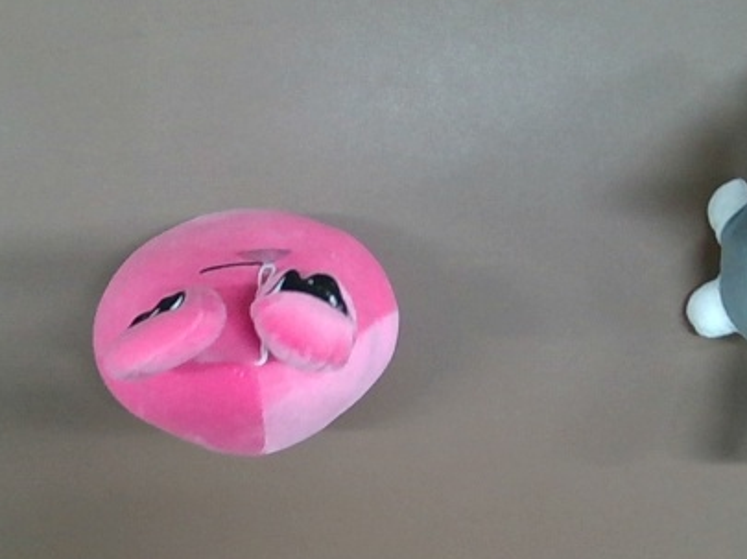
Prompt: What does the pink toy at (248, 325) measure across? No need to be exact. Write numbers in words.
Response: Seven inches

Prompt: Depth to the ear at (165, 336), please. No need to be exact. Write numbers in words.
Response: Twelve inches

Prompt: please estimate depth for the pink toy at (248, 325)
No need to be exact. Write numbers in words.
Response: Fourteen inches

